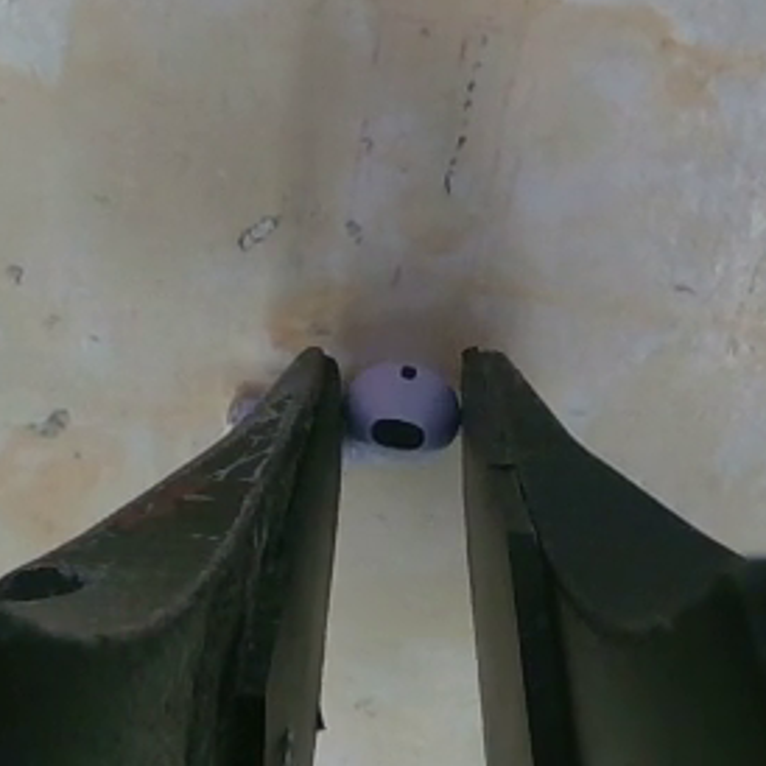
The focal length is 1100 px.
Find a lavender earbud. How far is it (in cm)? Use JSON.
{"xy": [398, 401], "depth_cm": 14.3}
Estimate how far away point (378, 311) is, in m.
0.151
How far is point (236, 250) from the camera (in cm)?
15.0
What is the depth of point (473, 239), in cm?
14.8
